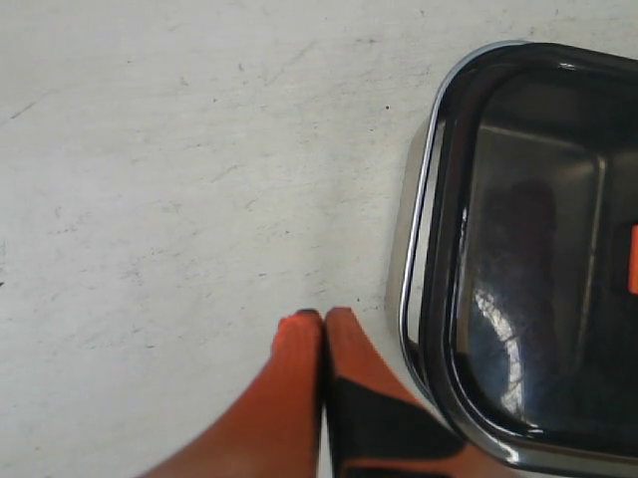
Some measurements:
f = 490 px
In camera coordinates, the point at 504,232 has a depth of 241 millimetres.
From the lens, the point at 363,463 is about 60 millimetres away.
In this image, the depth of the point at 367,236 is roughly 237 millimetres.
The actual distance between the point at 363,463 and the point at 504,232 is close to 201 millimetres.
In this image, the depth of the point at 247,269 is roughly 227 millimetres.
The range from the camera to the point at 301,152 is 235 millimetres.
In camera coordinates, the point at 93,145 has a depth of 220 millimetres.
The point at 340,284 has a depth from the camera of 233 millimetres.
